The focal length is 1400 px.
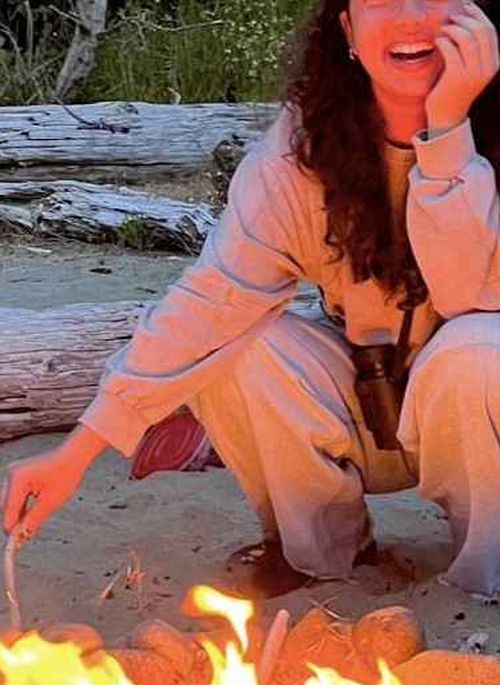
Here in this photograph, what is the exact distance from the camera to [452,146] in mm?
2483

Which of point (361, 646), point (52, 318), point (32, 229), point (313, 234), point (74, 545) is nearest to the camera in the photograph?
point (361, 646)

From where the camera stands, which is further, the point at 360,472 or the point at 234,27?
the point at 234,27

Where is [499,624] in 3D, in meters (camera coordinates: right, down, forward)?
(0.50, 0.57, 2.80)

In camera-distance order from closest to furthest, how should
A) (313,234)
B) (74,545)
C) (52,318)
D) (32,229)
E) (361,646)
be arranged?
1. (361,646)
2. (313,234)
3. (74,545)
4. (52,318)
5. (32,229)

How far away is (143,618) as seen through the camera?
9.62ft

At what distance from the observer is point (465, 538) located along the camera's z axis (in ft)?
9.40

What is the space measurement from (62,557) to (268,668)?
41.8 inches

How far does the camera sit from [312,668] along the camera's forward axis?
7.07 ft

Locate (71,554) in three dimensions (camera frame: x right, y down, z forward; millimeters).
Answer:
(-417, 496, 3245)

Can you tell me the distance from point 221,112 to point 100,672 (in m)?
5.72

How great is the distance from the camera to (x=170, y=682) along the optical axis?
2239mm

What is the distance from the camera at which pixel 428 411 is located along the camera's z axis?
2.71m

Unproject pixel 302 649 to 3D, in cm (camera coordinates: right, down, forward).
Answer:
(9, 52, 236)

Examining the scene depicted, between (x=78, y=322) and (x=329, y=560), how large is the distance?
1320 mm

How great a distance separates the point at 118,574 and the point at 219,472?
26.1 inches

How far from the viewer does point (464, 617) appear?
282 cm

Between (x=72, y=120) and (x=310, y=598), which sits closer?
(x=310, y=598)

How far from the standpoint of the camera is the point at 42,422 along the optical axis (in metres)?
3.91

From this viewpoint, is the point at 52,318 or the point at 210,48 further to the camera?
the point at 210,48

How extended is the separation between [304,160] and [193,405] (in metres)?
0.57

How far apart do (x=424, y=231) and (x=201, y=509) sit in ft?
3.88

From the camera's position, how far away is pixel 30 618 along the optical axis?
2.92 m
